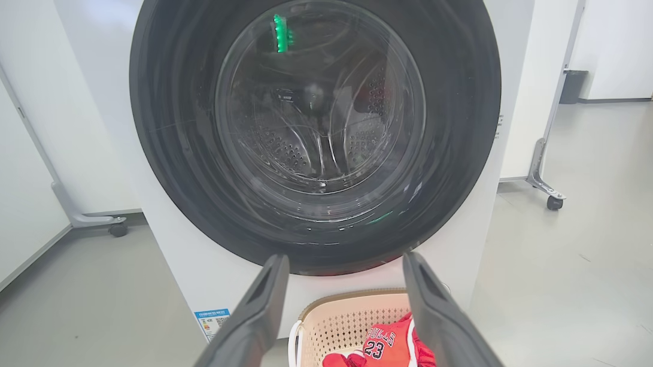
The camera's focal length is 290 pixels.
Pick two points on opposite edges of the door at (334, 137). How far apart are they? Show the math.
Physical span ~ 46.9 cm
Edges: (139, 137), (494, 137)
Span in the image = 494 - 139 = 355 px
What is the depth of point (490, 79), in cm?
36.2
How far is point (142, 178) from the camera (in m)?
0.420
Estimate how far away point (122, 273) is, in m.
0.844
